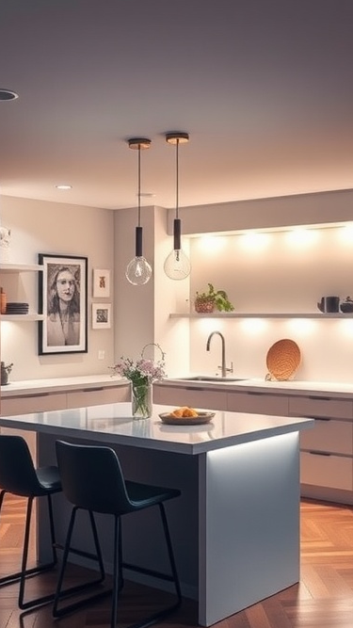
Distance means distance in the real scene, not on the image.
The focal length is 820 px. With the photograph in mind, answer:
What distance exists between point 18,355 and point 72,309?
748 millimetres

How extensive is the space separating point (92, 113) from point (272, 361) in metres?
3.65

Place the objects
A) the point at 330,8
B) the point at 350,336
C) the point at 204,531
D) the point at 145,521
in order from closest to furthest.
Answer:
1. the point at 330,8
2. the point at 204,531
3. the point at 145,521
4. the point at 350,336

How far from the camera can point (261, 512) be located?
4.18 meters

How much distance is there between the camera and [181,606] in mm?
4096

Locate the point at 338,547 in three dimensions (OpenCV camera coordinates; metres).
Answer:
(1.03, 1.48, 5.10)

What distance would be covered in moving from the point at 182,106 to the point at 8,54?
1015 mm

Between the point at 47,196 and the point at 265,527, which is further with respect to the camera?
the point at 47,196

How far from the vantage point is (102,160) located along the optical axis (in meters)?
5.42

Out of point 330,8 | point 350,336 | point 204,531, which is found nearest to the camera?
point 330,8

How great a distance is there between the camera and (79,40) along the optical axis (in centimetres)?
312

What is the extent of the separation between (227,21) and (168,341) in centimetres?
510

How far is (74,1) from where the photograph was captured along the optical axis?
2.76m

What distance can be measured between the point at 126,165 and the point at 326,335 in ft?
8.16

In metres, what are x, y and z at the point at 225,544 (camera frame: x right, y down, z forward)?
(0.24, 1.12, 3.93)

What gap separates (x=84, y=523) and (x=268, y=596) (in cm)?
123

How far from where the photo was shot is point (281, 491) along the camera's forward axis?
434 cm

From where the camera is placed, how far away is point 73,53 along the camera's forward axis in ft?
10.7

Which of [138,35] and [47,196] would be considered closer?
[138,35]

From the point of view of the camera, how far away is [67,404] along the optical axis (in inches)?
274

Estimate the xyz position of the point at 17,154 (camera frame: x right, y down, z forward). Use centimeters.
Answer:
(-101, -100, 528)

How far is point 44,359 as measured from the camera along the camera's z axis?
24.3 ft

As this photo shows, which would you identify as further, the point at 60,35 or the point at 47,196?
the point at 47,196
